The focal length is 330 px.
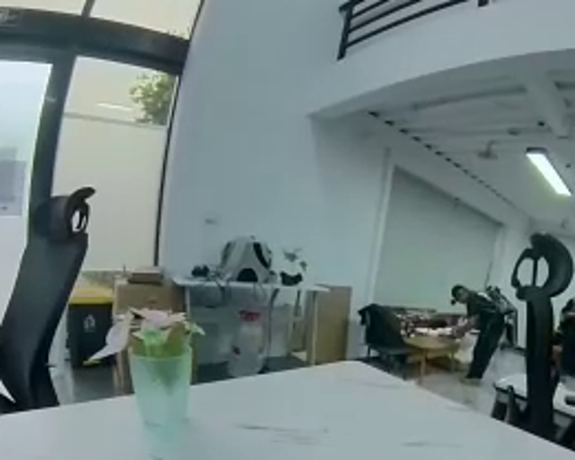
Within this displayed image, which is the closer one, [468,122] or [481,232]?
[468,122]

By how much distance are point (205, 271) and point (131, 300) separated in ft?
1.87

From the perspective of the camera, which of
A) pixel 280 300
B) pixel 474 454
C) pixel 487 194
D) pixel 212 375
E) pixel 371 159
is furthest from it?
pixel 487 194

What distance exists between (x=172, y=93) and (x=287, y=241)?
1670 millimetres

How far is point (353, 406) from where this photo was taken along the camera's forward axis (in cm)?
47.2

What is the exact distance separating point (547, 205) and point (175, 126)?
502.8 cm

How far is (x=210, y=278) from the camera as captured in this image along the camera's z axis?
8.043 feet

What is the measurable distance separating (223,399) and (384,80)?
104.87 inches

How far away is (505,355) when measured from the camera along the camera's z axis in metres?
4.13

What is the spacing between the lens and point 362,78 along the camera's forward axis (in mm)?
2789

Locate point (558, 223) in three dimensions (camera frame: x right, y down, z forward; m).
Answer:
(4.225, -0.432, 4.414)

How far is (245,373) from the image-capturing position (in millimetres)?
2411

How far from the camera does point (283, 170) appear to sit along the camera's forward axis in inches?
128.41

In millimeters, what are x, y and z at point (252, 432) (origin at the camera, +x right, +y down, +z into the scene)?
(-56, 255, 380)

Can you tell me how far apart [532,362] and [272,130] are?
2.93 meters

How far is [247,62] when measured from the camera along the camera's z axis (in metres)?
3.08

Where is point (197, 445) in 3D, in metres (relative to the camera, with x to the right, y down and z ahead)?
(-0.118, 0.241, 0.335)

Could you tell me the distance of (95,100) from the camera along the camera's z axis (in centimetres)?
278.8

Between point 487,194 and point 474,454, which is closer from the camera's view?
point 474,454

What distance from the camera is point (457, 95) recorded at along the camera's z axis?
107.36 inches

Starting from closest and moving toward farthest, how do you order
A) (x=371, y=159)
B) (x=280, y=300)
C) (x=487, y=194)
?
(x=280, y=300)
(x=371, y=159)
(x=487, y=194)

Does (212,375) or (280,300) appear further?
(280,300)

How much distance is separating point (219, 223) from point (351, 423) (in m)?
2.68
